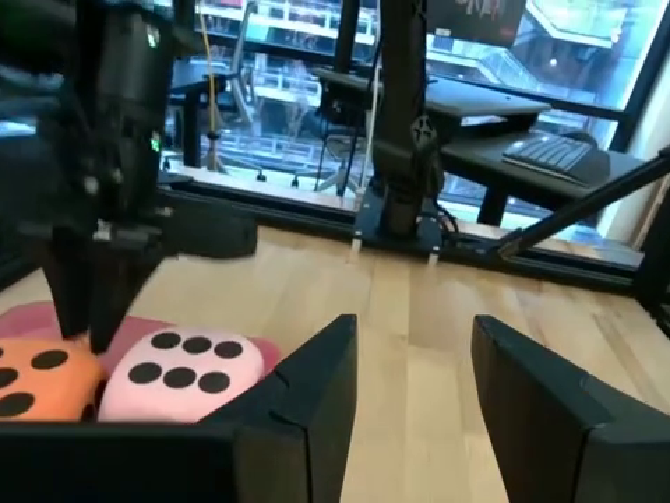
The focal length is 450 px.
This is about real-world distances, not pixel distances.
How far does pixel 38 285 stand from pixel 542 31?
9.194 feet

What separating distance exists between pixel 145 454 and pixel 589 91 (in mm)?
3112

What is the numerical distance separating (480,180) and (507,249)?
320mm

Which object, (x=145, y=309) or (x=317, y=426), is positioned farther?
(x=145, y=309)

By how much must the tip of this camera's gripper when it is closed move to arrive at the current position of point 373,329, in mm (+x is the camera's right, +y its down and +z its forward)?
(21, 58, 349)

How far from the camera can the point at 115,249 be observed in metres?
0.256

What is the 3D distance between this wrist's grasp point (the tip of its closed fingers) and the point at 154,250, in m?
0.196

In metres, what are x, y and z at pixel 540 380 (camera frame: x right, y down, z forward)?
(0.033, 0.021, 0.069)

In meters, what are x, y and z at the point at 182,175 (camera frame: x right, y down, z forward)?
(-0.233, -0.117, 0.713)

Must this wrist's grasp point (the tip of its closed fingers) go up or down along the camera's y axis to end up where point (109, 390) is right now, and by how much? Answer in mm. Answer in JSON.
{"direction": "down", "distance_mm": 53}

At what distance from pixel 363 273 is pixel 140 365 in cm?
33.4

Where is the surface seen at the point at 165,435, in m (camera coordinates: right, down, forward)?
(-0.013, 0.015, 0.037)

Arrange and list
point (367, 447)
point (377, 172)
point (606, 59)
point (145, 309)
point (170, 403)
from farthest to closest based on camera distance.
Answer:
point (606, 59), point (377, 172), point (145, 309), point (367, 447), point (170, 403)

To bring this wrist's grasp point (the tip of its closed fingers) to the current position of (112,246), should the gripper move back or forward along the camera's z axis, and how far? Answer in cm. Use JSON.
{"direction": "forward", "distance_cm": 14.7}

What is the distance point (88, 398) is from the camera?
25.1 centimetres

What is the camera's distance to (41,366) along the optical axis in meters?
0.249

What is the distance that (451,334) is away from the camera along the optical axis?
0.467 meters

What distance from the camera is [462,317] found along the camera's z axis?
50.1 centimetres

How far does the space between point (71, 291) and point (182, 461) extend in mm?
269

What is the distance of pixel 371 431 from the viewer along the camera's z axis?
33.9 cm

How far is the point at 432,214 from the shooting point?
25.98 inches

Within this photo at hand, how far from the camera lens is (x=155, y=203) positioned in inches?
10.54

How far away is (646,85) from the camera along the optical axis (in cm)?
252.0

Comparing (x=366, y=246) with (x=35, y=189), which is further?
(x=366, y=246)

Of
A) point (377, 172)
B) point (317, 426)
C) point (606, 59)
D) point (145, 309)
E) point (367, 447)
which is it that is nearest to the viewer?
point (317, 426)

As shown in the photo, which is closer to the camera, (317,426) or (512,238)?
(317,426)
